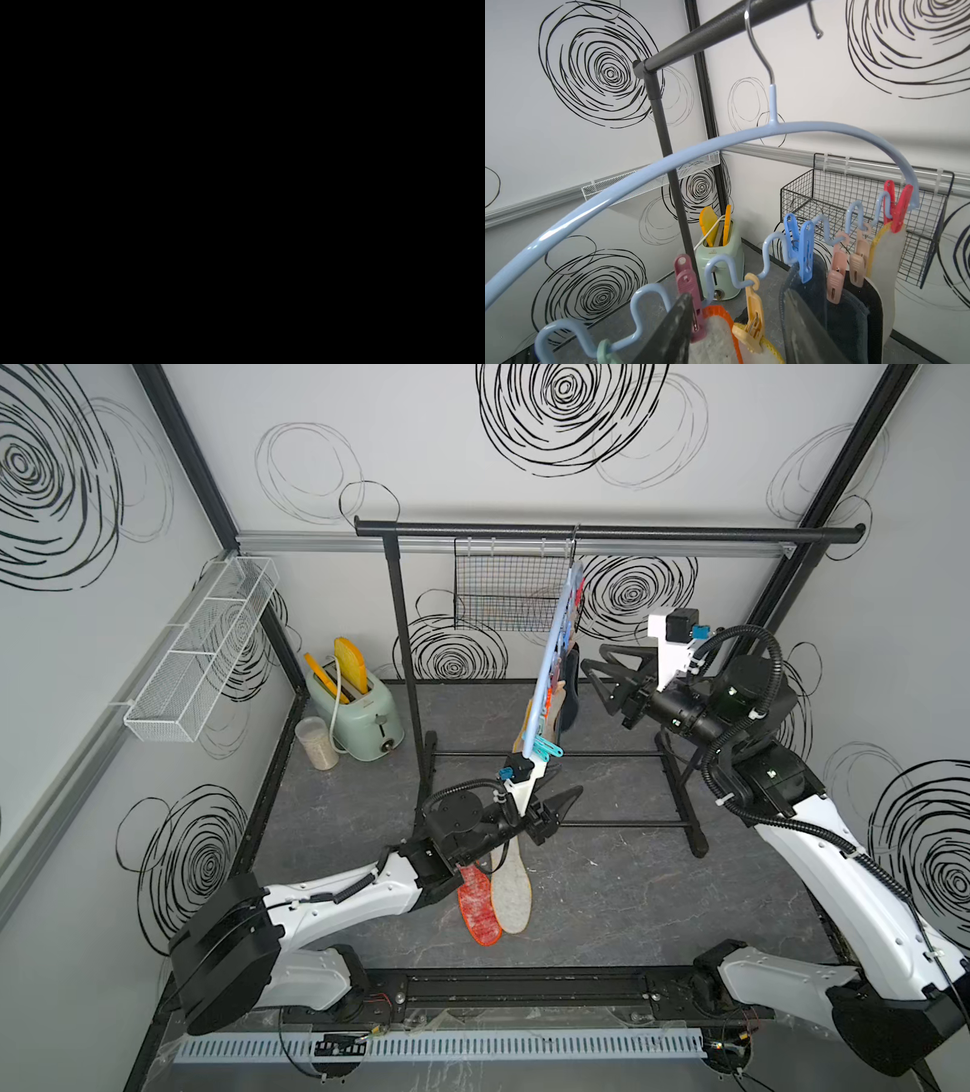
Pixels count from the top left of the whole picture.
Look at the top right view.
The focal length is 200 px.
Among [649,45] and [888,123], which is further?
[649,45]

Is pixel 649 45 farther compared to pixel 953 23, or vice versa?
pixel 649 45

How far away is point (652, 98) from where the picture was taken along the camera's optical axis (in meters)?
0.300

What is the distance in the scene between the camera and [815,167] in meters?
0.525

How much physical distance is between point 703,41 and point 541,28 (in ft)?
2.003

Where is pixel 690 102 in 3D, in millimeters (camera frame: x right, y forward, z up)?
(-140, 799, 290)

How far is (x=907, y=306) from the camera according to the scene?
485mm

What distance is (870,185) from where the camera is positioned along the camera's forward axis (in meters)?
0.444

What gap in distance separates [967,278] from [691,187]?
82.4cm

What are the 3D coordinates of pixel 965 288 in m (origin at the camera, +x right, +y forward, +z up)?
(0.499, 0.396, -0.208)

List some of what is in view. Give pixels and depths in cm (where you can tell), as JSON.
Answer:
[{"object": "purple peg", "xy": [685, 281]}, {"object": "orange-rimmed insole", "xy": [715, 337]}, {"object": "yellow peg", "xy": [753, 317], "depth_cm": 16.3}]

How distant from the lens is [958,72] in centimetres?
30.4

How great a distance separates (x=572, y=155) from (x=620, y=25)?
385 mm

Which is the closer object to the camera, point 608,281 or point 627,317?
point 627,317

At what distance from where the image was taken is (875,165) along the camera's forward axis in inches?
16.39

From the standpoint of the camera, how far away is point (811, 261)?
176 millimetres

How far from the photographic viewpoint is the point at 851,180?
0.473 meters

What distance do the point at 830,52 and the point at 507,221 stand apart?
86.2 centimetres
